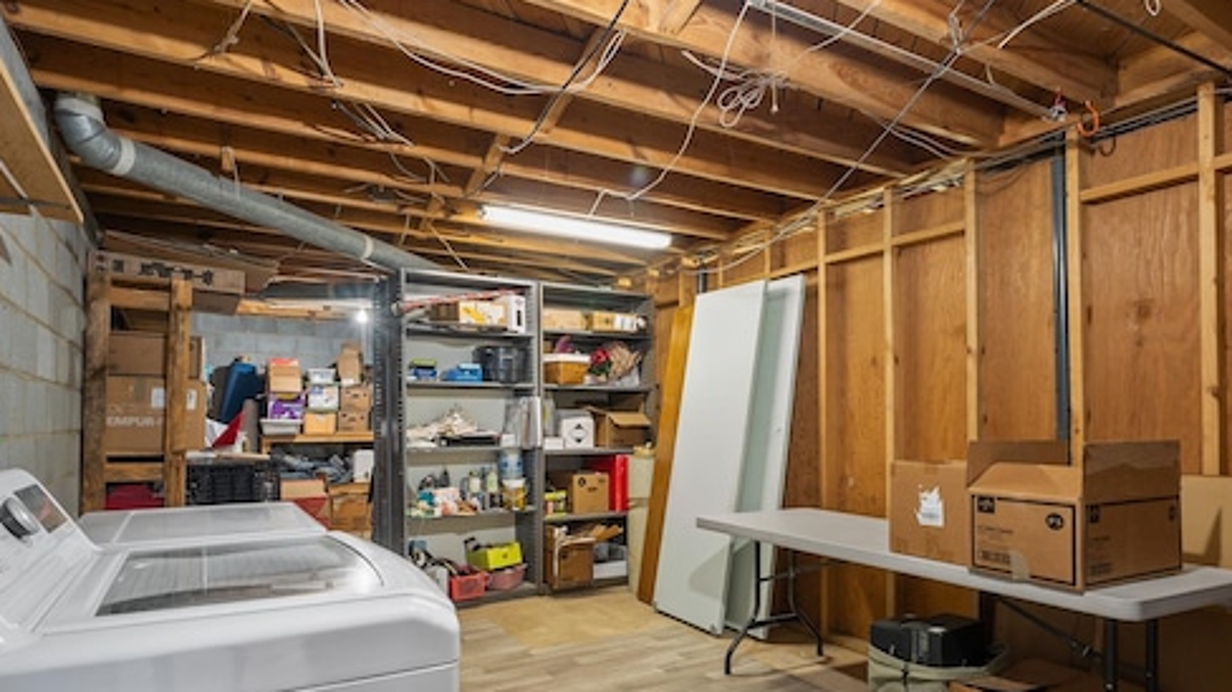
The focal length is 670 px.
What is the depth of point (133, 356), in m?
3.096
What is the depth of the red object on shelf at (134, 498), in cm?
309.8
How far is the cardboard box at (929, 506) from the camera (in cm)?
216.0
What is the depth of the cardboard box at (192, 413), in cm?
330.9
